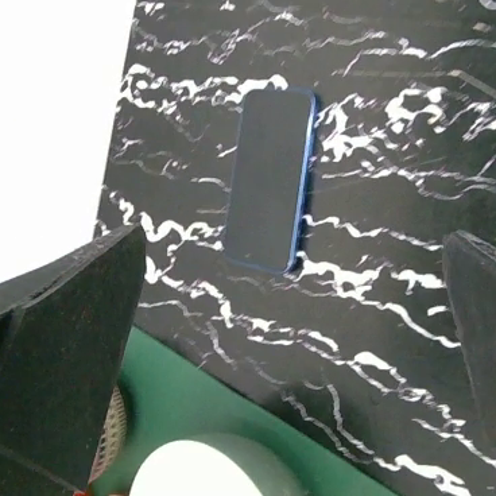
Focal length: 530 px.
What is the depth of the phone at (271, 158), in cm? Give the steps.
Physical size ≈ 14.5 cm
Opposite edges: (257, 267), (281, 91)
Size in the image = sqrt((281 - 257)^2 + (267 - 91)^2) = 178 px
Depth = focal length * physical size / size in the image = 530 * 14.5 / 178 = 43.2 cm
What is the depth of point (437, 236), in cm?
35.8
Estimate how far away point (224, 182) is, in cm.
46.6
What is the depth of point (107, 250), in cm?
12.3
